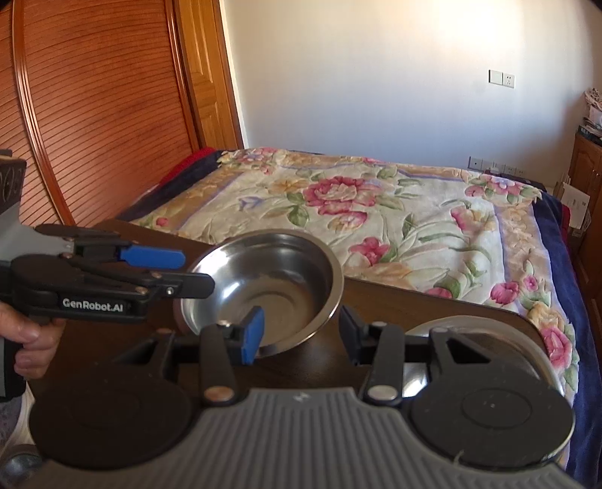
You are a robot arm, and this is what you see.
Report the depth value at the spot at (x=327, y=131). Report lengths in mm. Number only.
1876
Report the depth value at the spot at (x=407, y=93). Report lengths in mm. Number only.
1465
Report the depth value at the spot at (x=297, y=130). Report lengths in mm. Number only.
1982
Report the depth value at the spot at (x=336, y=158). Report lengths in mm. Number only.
1196
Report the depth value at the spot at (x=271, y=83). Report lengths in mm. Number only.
1816
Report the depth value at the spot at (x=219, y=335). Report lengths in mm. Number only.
88
